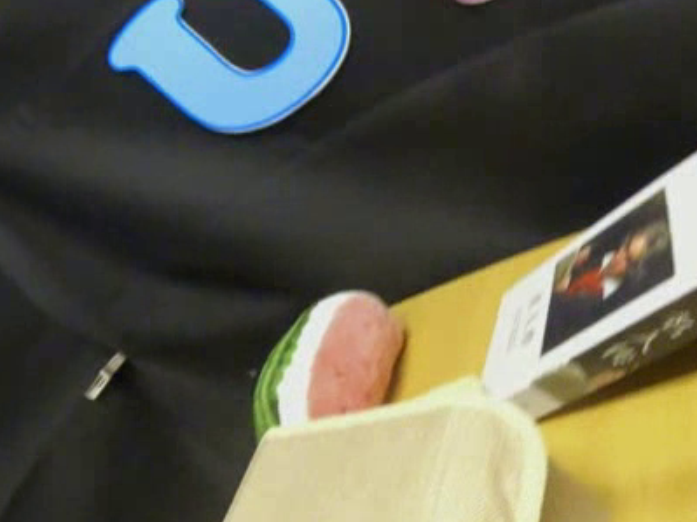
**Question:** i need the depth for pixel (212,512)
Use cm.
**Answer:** About 103.0 centimeters.

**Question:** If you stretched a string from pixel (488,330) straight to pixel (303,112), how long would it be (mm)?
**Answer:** I get 429 millimeters.

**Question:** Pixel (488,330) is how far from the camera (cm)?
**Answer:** 63.4 centimeters or so.

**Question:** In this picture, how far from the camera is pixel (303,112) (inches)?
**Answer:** 30.8 inches, roughly.

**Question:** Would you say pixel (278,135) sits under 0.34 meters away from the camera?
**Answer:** no

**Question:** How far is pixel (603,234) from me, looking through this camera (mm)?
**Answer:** It's 485 millimeters away.

